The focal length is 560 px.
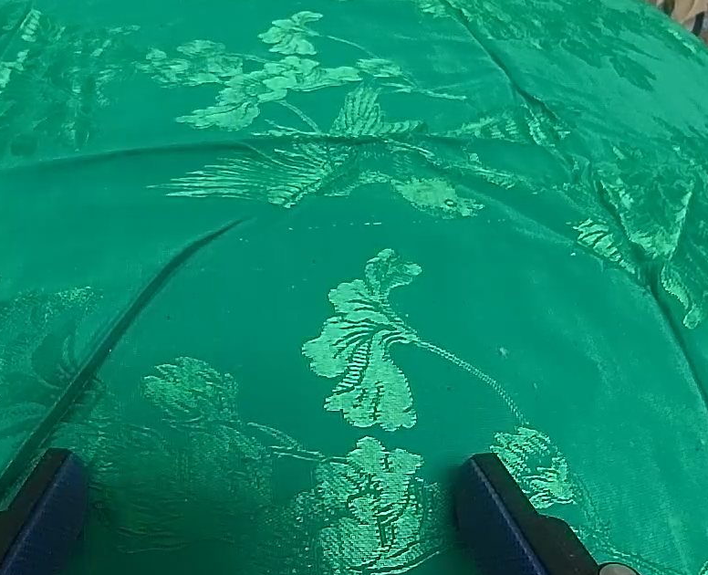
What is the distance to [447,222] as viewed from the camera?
0.566 ft

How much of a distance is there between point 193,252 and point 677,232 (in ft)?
0.556

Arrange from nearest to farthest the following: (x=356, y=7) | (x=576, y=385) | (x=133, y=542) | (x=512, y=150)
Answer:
(x=133, y=542)
(x=576, y=385)
(x=512, y=150)
(x=356, y=7)

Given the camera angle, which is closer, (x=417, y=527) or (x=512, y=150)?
(x=417, y=527)

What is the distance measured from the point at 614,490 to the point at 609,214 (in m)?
0.102

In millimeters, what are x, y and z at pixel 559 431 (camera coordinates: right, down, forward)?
(51, 34, 130)

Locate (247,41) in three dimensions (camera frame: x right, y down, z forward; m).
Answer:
(-0.046, -0.115, 0.242)

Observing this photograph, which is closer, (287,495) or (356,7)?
(287,495)

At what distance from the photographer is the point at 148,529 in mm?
103

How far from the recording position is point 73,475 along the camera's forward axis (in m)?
0.096

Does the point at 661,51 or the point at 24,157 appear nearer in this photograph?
the point at 24,157

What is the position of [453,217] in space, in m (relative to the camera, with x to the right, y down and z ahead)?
(0.031, -0.022, 0.174)

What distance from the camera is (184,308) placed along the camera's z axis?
0.462ft

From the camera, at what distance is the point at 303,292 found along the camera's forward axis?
0.149 metres

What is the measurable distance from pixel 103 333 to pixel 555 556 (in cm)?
11.4

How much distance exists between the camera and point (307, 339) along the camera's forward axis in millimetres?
139

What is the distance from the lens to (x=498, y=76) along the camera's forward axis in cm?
24.2

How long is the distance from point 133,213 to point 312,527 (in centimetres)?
10.7

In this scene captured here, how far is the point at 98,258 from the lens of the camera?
148mm

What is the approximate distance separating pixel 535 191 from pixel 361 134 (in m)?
0.064

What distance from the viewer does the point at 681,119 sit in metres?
0.249

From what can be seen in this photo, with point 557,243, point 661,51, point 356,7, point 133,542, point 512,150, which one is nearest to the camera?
point 133,542

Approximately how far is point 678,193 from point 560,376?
0.120 metres
